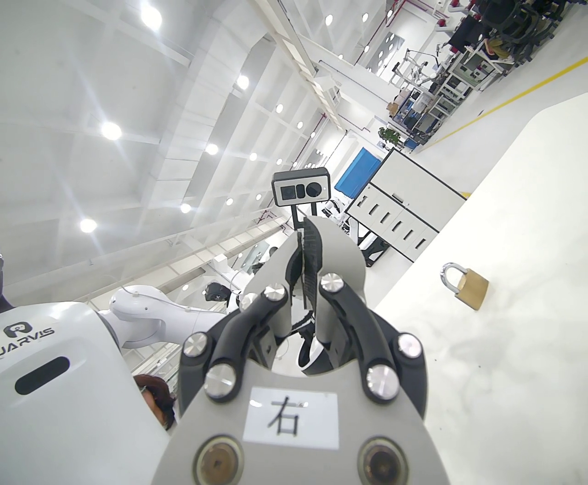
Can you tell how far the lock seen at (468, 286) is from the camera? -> I'd say 28.2 cm.
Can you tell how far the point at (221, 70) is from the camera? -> I'd say 362.1 cm.
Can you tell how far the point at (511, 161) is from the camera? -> I'd say 40.4 cm.
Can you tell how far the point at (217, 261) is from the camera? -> I'd say 620.4 cm.
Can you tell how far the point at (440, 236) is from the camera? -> I'd say 50.2 cm.
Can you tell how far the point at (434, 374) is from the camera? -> I'd say 27.5 cm.
